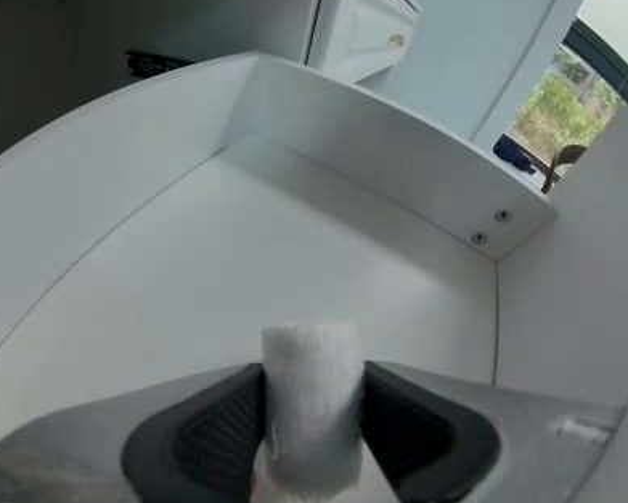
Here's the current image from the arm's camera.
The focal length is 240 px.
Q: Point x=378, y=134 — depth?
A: Roughly 17.3 centimetres.
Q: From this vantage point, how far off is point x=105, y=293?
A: Close to 11.2 centimetres.
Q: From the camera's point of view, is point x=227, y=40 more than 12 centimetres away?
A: Yes
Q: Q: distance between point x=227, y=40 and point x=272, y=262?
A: About 22.0 centimetres apart.
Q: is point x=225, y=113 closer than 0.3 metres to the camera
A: Yes
